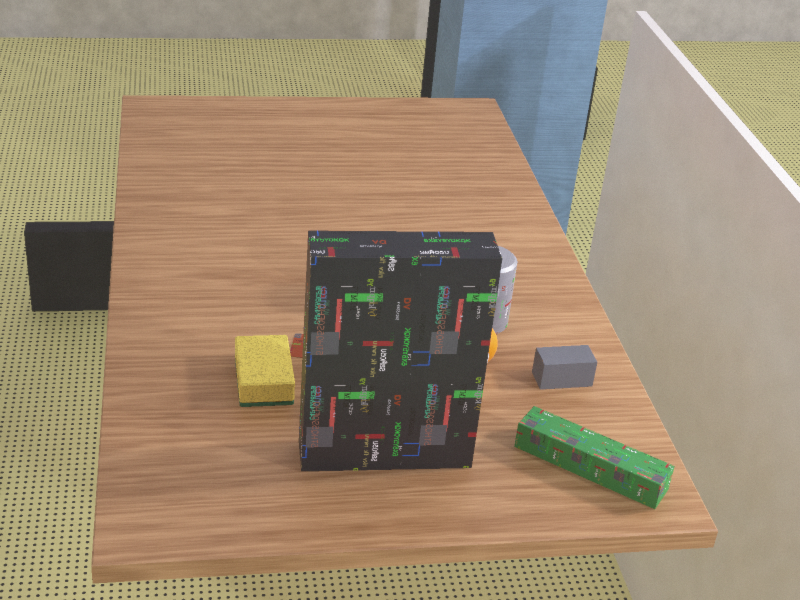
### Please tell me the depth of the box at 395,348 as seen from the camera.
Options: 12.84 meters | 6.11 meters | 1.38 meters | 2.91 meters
1.38 meters

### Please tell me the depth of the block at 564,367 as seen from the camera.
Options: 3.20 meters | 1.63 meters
1.63 meters

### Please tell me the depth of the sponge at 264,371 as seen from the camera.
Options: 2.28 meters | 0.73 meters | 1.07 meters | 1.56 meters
1.56 meters

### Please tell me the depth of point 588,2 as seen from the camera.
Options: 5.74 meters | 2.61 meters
2.61 meters

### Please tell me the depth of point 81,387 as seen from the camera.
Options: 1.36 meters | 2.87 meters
2.87 meters

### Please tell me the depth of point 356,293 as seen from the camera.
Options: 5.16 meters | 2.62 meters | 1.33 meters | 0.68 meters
1.33 meters

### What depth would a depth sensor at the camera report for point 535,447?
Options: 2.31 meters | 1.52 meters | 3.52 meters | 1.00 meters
1.52 meters

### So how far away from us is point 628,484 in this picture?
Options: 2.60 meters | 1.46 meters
1.46 meters

